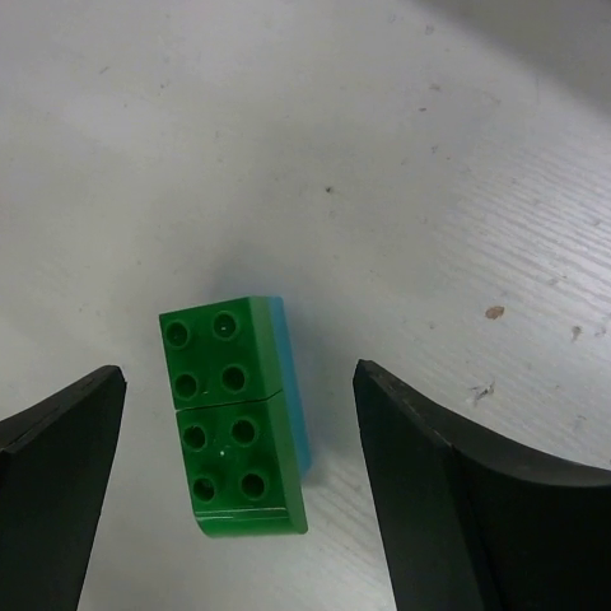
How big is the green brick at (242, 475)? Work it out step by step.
Actual span ≈ 4.0 cm
Edges: (230, 405), (253, 534)
Apparent span = √((253 − 230)² + (534 − 405)²) = 131 px
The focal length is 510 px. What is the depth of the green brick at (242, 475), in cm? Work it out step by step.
Depth = focal length × actual span / apparent span = 510 × 4.0 / 131 = 15.6 cm
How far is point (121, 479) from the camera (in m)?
0.21
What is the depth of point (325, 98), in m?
0.18
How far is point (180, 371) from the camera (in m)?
0.16
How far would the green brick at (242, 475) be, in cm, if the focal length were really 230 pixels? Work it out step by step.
Depth = focal length × actual span / apparent span = 230 × 4.0 / 131 = 7.0 cm
